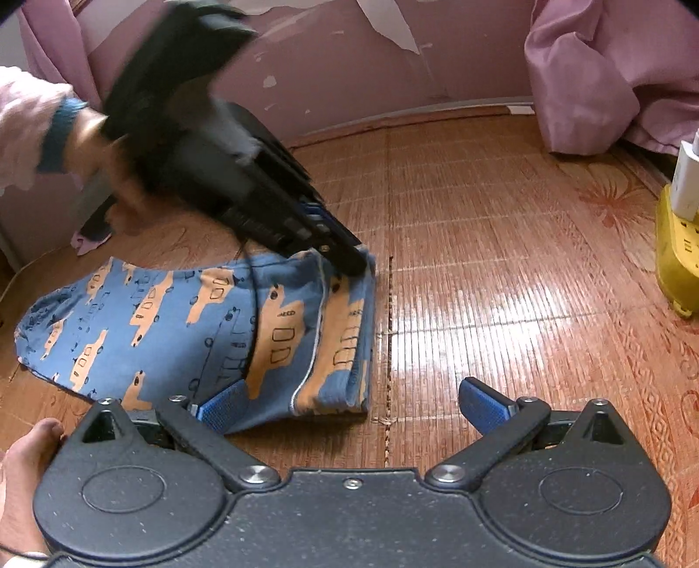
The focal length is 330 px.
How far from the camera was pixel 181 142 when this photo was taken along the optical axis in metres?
0.114

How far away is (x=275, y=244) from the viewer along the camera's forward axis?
16.6 centimetres

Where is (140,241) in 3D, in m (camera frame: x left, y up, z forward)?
(0.351, 0.100, 0.450)

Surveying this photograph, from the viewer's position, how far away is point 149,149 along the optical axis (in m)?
0.114

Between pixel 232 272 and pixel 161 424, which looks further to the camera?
pixel 232 272

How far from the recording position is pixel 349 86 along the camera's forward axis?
497 mm

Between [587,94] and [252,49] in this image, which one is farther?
[252,49]

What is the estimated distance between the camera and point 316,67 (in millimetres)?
474

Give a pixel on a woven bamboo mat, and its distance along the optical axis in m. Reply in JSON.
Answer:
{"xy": [503, 245], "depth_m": 0.238}

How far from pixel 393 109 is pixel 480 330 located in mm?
493

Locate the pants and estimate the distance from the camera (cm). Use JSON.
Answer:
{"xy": [175, 332], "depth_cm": 25.8}

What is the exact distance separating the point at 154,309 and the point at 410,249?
0.837 feet

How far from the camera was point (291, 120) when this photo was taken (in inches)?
21.69

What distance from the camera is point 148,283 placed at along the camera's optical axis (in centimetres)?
32.6

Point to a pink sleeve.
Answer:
[26,127]

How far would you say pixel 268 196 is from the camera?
0.143 meters

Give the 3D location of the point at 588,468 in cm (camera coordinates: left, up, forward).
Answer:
(-4.8, -3.4, 4.9)

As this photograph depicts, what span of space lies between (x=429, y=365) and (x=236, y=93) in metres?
0.611

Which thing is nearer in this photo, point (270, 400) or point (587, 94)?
point (270, 400)

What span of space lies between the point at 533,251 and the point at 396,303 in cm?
11.7
